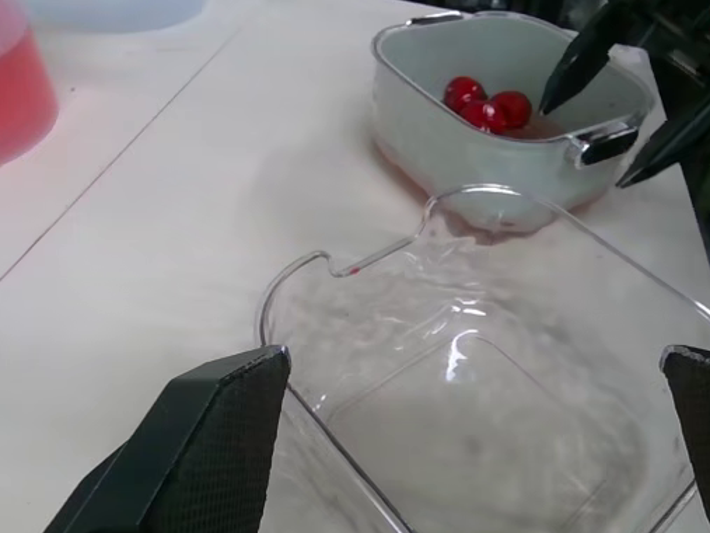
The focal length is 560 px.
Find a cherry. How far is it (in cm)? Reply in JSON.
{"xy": [514, 104], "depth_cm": 38.0}
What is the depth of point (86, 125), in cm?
36.8
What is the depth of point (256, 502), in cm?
8.3
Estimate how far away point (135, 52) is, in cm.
43.9
